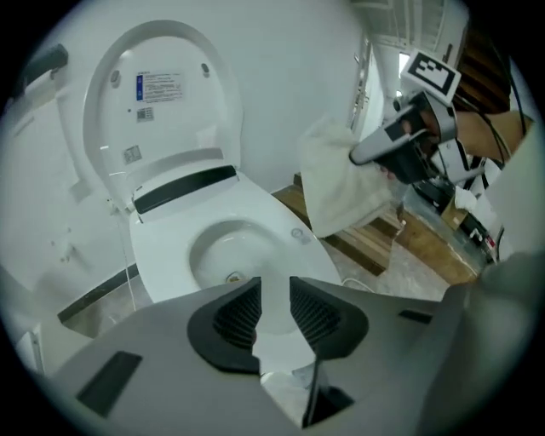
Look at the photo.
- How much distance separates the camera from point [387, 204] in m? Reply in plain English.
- Estimated at 0.141 metres.
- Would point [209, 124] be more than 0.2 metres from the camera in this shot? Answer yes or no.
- yes
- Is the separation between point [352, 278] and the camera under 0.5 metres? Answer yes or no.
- no
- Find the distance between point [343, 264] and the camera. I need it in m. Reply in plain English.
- 0.731 metres.
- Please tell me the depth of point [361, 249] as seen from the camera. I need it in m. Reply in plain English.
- 0.707 metres.
